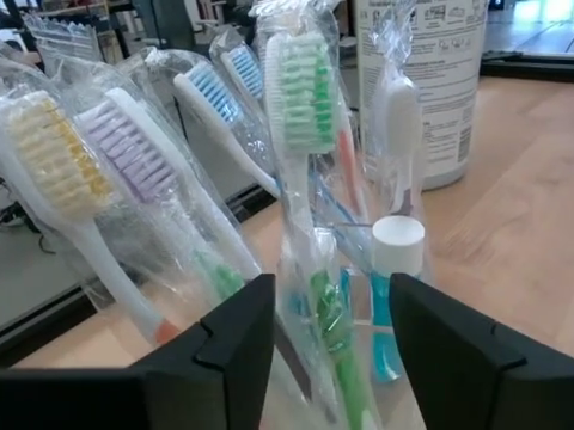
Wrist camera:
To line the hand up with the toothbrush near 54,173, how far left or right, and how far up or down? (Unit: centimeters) 6.3 cm left, then 3.6 cm up.
